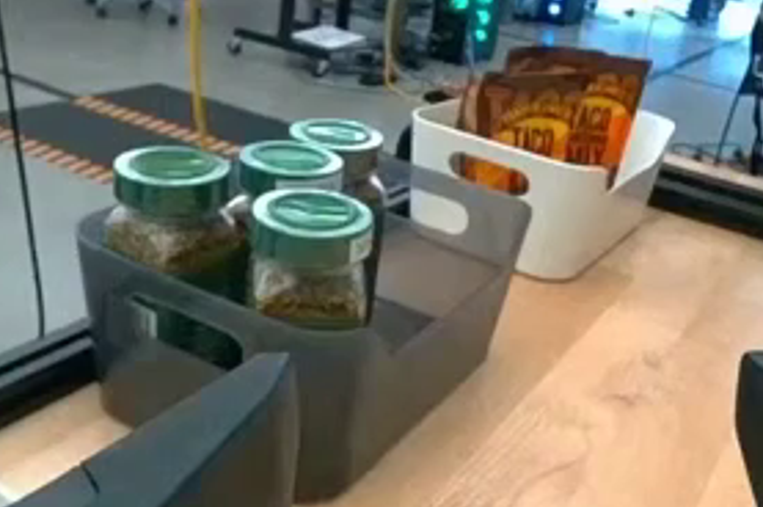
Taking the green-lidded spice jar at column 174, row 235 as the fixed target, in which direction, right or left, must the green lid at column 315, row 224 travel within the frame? Left.
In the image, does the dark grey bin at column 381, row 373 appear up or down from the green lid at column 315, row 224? Down.
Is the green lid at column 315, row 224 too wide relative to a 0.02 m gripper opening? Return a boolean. True
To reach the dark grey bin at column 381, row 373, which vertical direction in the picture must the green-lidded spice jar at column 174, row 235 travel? Down.
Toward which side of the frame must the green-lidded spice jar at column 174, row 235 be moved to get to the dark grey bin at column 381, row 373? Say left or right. Right.
